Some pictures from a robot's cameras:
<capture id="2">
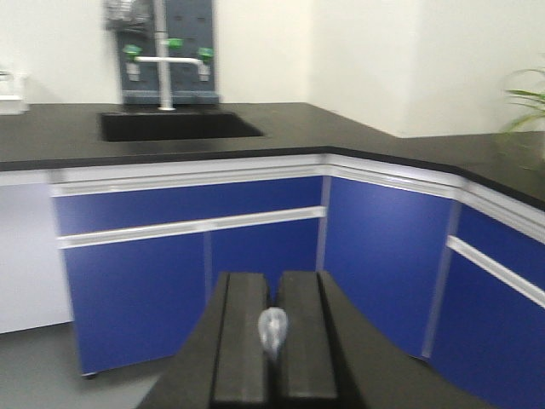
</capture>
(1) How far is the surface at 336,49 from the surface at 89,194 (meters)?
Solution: 1.12 meters.
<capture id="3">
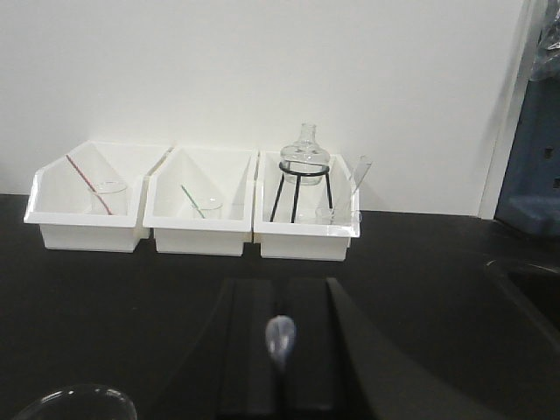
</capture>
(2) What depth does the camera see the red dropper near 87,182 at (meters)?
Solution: 0.69 meters.
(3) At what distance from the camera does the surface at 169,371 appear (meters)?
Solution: 0.43 meters.
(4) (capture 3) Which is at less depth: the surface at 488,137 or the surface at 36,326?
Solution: The surface at 36,326.
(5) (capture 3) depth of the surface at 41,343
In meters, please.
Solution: 0.45 meters.
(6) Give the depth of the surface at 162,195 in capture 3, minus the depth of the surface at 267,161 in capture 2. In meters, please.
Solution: -0.57 meters.
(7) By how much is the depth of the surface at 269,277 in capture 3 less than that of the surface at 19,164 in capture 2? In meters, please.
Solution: 0.40 meters.
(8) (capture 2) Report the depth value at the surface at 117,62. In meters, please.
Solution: 1.67 meters.
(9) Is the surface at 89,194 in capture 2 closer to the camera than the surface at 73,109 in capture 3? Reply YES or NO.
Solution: NO.
